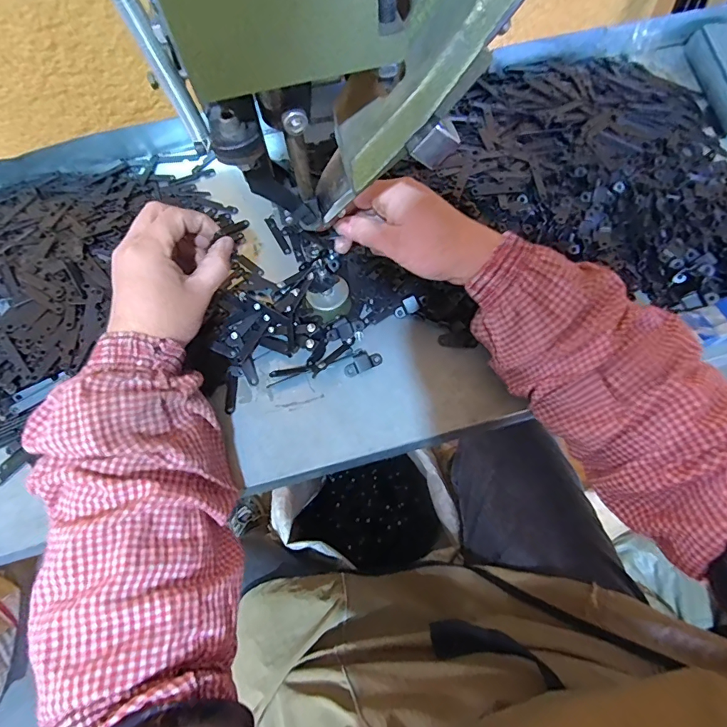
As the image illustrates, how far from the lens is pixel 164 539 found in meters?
0.27

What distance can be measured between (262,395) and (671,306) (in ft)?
1.24

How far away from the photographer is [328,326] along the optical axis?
395mm

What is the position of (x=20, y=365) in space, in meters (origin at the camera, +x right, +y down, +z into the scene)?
(-0.292, 0.002, 0.366)

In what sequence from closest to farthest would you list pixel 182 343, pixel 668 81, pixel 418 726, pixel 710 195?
pixel 182 343 < pixel 418 726 < pixel 710 195 < pixel 668 81

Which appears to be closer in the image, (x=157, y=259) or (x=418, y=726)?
(x=157, y=259)

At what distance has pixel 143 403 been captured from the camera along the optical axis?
28.3 centimetres

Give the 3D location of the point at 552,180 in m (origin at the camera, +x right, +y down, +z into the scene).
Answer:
(0.194, -0.187, 0.440)

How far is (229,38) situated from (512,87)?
444 mm

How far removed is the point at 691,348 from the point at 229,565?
0.36m

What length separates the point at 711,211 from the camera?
408 millimetres

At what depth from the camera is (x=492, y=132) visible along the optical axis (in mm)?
468

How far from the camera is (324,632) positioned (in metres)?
0.52

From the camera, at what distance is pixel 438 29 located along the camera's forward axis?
7.59 inches

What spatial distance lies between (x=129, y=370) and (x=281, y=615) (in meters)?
0.40

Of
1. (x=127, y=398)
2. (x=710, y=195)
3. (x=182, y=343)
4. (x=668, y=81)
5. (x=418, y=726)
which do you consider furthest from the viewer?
(x=668, y=81)

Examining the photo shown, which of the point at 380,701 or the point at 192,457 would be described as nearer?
the point at 192,457

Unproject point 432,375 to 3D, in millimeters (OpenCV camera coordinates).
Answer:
(61, 11, 377)

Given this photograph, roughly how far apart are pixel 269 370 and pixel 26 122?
4.124ft

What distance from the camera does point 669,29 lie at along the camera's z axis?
52.7 centimetres

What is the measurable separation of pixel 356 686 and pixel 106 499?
1.097ft

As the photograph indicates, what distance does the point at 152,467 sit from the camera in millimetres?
284

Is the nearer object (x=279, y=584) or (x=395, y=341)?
(x=395, y=341)
